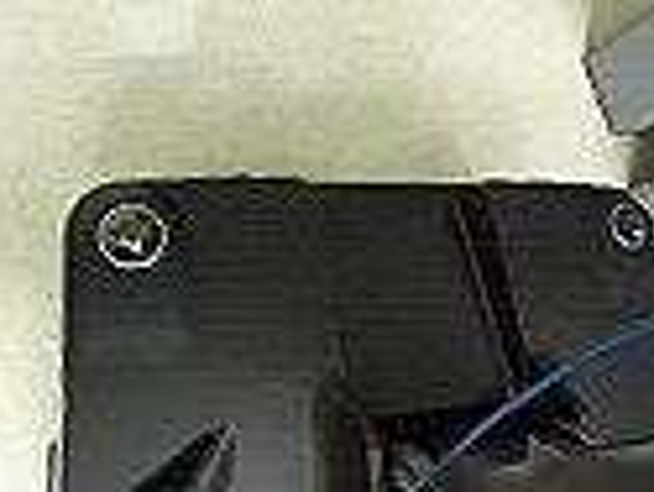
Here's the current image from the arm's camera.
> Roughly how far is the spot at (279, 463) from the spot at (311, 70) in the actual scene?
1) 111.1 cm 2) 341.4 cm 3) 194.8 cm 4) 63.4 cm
4
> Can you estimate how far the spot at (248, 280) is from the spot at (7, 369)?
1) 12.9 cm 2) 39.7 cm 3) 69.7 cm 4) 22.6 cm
2
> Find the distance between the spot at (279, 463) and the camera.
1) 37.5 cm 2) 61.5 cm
1
